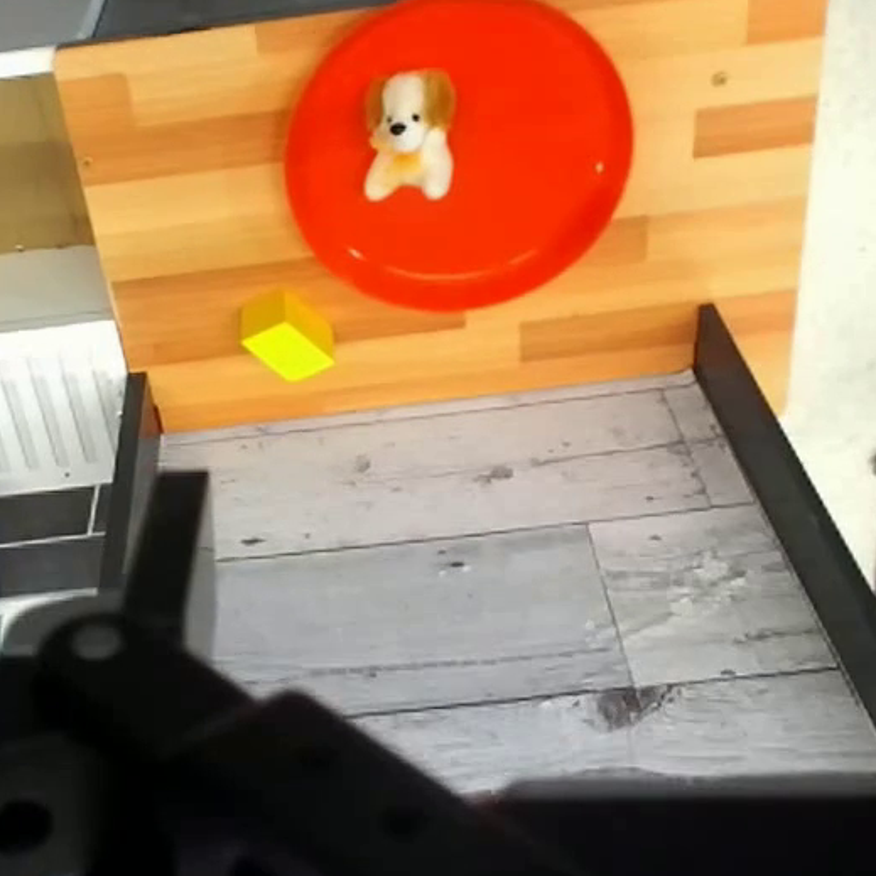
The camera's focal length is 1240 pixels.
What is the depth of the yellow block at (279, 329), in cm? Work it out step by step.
Actual span ≈ 6.0 cm
Edges: (247, 303), (328, 369)
Span in the image = √((328 - 247)² + (369 - 303)²) = 104 px
Distance from the camera = focal length · actual span / span in the image = 1240 · 6.0 / 104 = 71.5 cm
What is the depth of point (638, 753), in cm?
53.8
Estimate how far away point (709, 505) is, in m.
0.643
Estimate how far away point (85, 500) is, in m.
0.850
